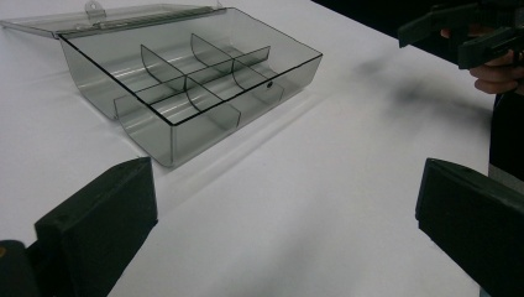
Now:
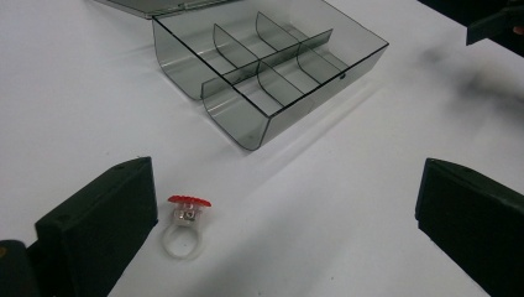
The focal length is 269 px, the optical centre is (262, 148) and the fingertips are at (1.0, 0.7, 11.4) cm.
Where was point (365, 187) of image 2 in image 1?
[301, 198]
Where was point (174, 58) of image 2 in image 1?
[94, 79]
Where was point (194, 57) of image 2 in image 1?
[106, 74]
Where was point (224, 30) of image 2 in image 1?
[150, 50]
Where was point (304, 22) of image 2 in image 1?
[245, 44]
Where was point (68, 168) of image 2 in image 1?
out of view
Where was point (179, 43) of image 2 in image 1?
[90, 62]
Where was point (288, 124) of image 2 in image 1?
[217, 137]
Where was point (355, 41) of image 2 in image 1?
[292, 56]
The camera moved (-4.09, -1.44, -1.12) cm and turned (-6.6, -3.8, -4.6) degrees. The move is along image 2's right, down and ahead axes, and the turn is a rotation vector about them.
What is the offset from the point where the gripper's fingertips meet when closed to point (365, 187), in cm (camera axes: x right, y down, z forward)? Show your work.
Same point in image 1: (301, 198)
Lens distortion: small
Without the rotation = (301, 198) rotated by (6.6, 3.8, 4.6) degrees = (316, 171)
Disparity in x = 316 - 365 = -49 px
Pixels from centre = 316 - 262 = 54 px
Depth = (focal length × move right - pixels from centre × move ahead) / disparity = (269 × (-4.09) - 54 × (-1.12)) / (-49) = (-1100.21 - (-60.48)) / (-49) = -1039.73 / (-49) = 21.2 cm
Right of the camera = (x - centre x) × depth / focal length = (365 - 262) × 21.2 / 269 = 8.1 cm
Down from the camera = (y - centre y) × depth / focal length = (187 - 148) × 21.2 / 269 = 3.1 cm
Offset = (right, down, depth) - fingertips = (8.1, 3.1, 21.2) - (1.0, 0.7, 11.4) = (7.1, 2.4, 9.8) cm
Between the fingers? no
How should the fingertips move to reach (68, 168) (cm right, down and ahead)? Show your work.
Same point in image 1: out of view, so can't triangulate
Depth by eye ≈ 16.2 cm
Right of the camera = (x - centre x) × depth / focal length = (68 - 262) × 16.2 / 269 = -11.7 cm
Down from the camera = (y - centre y) × depth / focal length = (168 - 148) × 16.2 / 269 = 1.2 cm
Offset = (right, down, depth) - fingertips = (-11.7, 1.2, 16.2) - (1.0, 0.7, 11.4) = (-12.7, 0.5, 4.8) cm
Between the fingers? no
